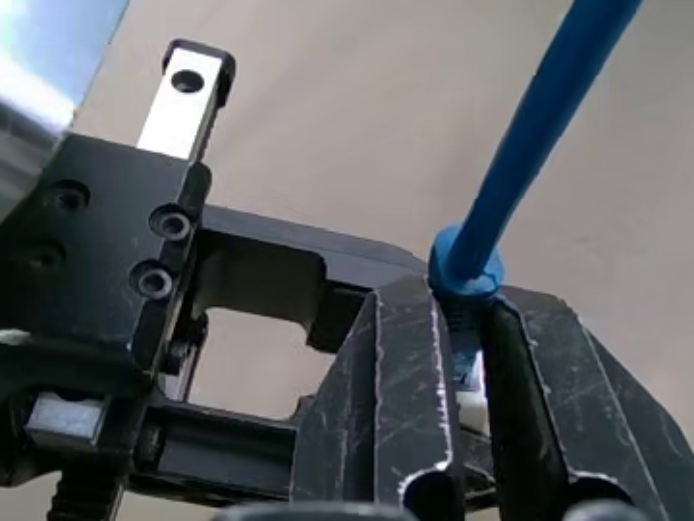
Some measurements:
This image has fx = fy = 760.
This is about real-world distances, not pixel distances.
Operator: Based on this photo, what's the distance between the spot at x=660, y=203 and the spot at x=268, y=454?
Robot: about 9.4 cm
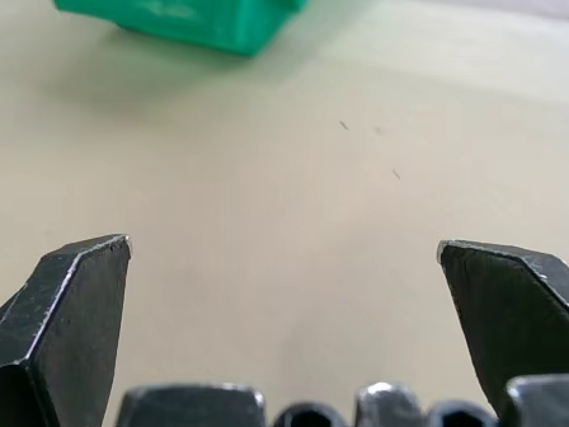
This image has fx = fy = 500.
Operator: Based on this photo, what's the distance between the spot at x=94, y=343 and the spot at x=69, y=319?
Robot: about 1.0 cm
